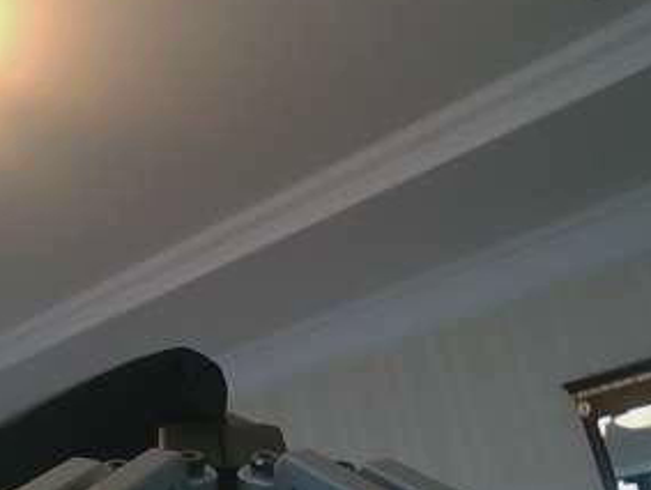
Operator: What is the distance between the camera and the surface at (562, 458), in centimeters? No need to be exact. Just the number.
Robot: 318
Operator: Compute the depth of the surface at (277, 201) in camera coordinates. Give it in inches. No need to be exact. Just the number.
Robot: 115
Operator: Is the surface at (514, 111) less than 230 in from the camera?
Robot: Yes.
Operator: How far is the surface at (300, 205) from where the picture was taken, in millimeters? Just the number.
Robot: 2889
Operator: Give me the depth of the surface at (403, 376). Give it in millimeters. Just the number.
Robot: 3534
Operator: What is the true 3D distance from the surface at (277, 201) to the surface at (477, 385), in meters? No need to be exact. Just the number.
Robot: 1.06
